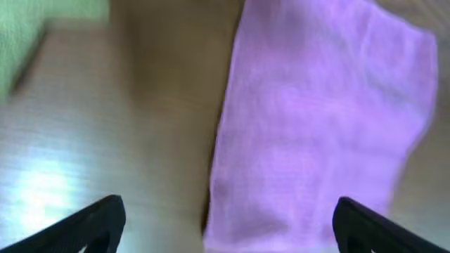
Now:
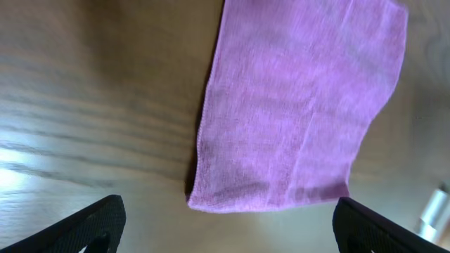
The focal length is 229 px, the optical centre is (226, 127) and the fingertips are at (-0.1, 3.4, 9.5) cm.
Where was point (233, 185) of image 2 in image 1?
[251, 222]
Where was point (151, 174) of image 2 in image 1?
[166, 212]
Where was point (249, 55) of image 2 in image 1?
[261, 97]
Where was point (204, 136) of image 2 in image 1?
[218, 175]
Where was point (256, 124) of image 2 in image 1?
[273, 162]
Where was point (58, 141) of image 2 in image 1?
[80, 182]
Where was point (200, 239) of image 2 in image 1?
out of view
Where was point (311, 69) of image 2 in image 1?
[327, 105]
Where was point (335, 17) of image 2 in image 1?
[350, 50]
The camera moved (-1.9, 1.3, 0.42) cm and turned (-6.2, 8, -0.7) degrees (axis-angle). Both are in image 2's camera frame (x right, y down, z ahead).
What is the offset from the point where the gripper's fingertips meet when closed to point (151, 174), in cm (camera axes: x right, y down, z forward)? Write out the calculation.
In image 1: (166, 212)
Lens distortion: small
Corrected for the turn = (166, 212) rotated by (6.2, -8, 0.7) degrees = (132, 187)
Disparity in x = 132 − 151 = -19 px
Pixels from centre = 132 − 226 = -94 px
Depth = (focal length × move right − pixels from centre × move ahead) ÷ disparity = (229 × (-1.9) − (-94) × 0.42) ÷ (-19) = (-435.1 − (-39.48)) ÷ (-19) = -395.62 ÷ (-19) = 20.8 cm
Right of the camera = (x − centre x) × depth ÷ focal length = (151 − 226) × 20.8 ÷ 229 = -6.8 cm
Down from the camera = (y − centre y) × depth ÷ focal length = (174 − 127) × 20.8 ÷ 229 = 4.3 cm
Offset = (right, down, depth) − fingertips = (-6.8, 4.3, 20.8) − (-0.1, 3.4, 9.5) = (-6.7, 0.9, 11.3) cm
Would closing now pinch that exact spot? no
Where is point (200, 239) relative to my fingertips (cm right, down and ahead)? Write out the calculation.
In image 1: out of view, so can't triangulate
Depth ≈ 26.2 cm
Right of the camera ≈ -3.1 cm
Down from the camera ≈ 12.9 cm
Offset = (right, down, depth) − fingertips = (-3.1, 12.9, 26.2) − (-0.1, 3.4, 9.5) = (-3.0, 9.5, 16.7) cm
Would closing now pinch that exact spot? no
